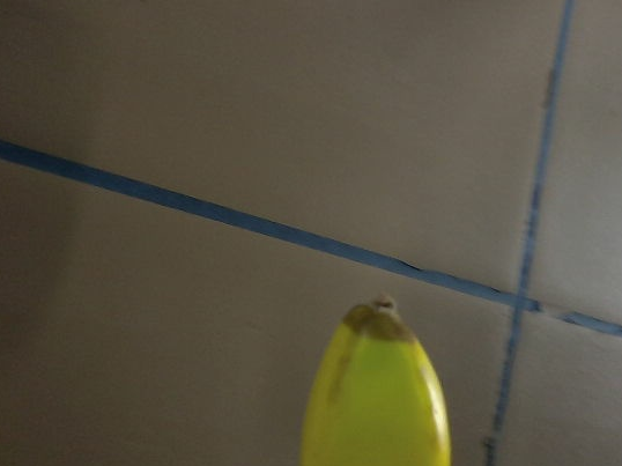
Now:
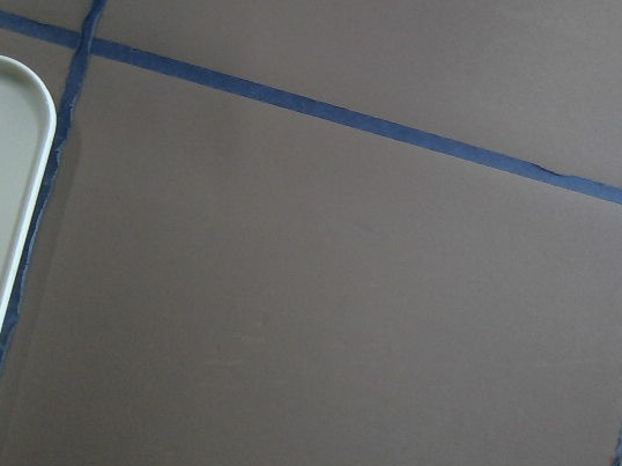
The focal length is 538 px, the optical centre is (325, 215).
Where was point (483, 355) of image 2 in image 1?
hidden
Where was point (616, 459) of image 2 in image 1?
out of view
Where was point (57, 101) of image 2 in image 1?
out of view
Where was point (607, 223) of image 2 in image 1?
[460, 312]
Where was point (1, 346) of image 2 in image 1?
out of view
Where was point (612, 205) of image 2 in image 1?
[464, 296]
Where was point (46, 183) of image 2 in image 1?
out of view
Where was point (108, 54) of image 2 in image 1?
out of view
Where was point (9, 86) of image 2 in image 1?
out of view
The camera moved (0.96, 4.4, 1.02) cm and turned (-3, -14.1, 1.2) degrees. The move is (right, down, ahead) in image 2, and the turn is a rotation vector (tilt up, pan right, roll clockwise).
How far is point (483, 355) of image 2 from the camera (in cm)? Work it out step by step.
In image 1: hidden, so can't triangulate
Depth ≈ 35.0 cm
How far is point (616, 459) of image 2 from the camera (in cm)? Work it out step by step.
In image 1: out of view, so can't triangulate
Depth ≈ 36.4 cm
